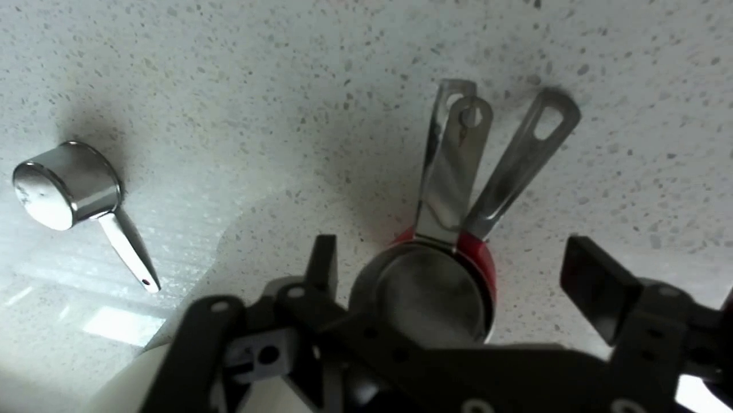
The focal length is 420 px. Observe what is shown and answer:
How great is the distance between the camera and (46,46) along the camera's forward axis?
0.24 m

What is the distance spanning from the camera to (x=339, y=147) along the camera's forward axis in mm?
219

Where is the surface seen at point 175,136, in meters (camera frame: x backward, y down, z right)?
(-0.246, -0.042, -0.114)

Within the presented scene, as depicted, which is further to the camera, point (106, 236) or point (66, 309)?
point (66, 309)

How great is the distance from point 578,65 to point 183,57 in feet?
0.62

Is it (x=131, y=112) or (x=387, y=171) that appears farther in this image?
(x=131, y=112)

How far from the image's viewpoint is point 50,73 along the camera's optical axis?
0.820ft

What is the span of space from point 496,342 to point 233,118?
20.0 centimetres

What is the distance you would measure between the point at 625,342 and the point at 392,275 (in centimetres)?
9.3

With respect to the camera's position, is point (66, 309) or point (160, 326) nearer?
point (160, 326)

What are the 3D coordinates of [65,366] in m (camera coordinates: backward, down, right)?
(-0.430, 0.162, -0.311)

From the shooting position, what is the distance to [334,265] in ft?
0.48

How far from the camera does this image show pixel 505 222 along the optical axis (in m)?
0.21

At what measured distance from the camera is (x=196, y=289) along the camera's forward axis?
1.020 feet

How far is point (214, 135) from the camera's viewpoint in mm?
238

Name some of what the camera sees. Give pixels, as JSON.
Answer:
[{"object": "red-orange measuring cup", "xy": [486, 260]}]

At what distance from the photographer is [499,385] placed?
3.34 inches

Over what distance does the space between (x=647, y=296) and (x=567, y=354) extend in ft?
0.13
